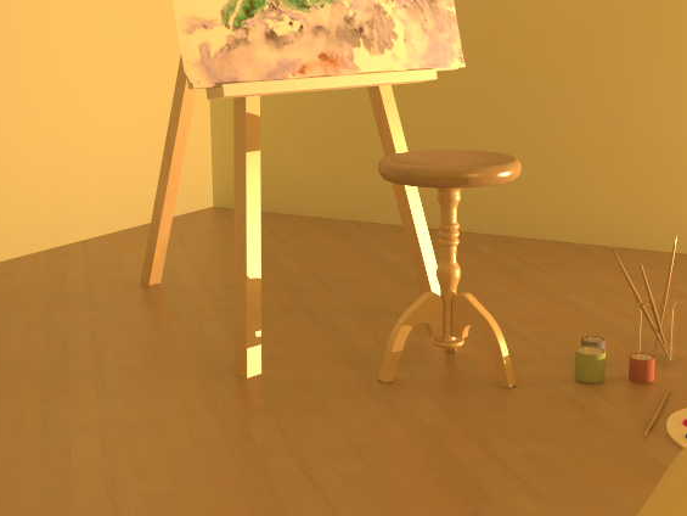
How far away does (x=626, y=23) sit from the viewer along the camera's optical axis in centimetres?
403

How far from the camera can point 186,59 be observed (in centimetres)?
257

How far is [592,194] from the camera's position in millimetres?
4224

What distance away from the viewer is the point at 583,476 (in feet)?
7.13

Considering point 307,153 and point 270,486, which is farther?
point 307,153

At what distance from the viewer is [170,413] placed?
2.51 metres

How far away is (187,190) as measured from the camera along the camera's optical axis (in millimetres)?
5004

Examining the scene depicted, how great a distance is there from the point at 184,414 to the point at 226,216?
250 centimetres

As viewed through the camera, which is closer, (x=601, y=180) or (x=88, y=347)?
(x=88, y=347)

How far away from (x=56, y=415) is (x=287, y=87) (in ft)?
3.28

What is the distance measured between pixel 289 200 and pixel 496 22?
1.28 meters

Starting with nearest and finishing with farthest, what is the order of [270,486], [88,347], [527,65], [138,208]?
[270,486] < [88,347] < [527,65] < [138,208]

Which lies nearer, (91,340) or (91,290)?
(91,340)

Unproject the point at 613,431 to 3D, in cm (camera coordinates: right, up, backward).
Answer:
(59, -38, -240)

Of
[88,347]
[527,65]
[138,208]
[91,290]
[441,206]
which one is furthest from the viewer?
[138,208]

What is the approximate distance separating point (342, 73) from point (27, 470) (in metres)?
1.34

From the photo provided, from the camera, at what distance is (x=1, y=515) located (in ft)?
6.57

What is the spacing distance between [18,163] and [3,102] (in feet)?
0.80

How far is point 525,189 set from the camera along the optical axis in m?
4.36

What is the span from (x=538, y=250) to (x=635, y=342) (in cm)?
131

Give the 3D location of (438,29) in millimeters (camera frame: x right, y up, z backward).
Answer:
(283, 682, -3213)

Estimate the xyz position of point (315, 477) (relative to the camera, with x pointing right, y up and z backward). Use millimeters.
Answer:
(-57, -435, -2167)

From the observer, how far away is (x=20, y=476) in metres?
2.17
